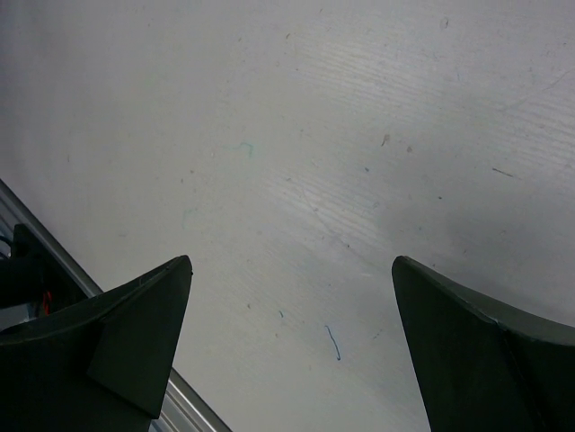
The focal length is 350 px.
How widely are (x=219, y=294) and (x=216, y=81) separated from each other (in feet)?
0.567

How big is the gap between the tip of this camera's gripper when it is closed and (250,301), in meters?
0.140

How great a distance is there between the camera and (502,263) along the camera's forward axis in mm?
177

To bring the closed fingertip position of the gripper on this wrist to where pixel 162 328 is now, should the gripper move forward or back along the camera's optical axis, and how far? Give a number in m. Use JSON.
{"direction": "back", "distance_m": 0.034}

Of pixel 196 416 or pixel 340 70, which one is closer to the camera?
pixel 340 70

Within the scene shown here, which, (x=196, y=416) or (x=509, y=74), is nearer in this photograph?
(x=509, y=74)

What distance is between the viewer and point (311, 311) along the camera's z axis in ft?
0.806

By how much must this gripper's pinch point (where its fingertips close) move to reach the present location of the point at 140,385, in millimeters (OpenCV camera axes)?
(-43, 29, -49)

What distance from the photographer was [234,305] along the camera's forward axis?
0.287 metres

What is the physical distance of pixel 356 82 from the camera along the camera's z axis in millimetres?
213

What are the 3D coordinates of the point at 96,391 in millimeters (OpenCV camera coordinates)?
(-45, 38, 79)

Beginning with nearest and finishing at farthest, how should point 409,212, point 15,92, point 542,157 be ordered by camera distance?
point 542,157 → point 409,212 → point 15,92

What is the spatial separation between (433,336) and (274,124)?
0.185 meters

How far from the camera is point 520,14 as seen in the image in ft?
0.538

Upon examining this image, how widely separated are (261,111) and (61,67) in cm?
32.6

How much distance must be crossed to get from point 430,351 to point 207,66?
26.4 centimetres

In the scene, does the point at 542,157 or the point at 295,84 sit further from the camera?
the point at 295,84

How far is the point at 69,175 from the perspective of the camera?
0.434 metres

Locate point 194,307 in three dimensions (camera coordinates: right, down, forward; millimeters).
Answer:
(-90, 77, 317)

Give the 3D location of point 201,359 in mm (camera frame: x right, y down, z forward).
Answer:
(-84, 124, 317)

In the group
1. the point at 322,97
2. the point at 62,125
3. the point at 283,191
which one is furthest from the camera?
the point at 62,125

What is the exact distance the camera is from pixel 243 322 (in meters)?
0.284

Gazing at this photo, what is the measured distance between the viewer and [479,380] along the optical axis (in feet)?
0.264

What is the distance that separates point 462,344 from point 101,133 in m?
0.409

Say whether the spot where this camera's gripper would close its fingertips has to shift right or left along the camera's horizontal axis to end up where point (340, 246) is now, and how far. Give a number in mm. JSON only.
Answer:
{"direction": "right", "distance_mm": 31}

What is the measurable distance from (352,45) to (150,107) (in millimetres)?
206

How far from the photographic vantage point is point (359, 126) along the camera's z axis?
214mm
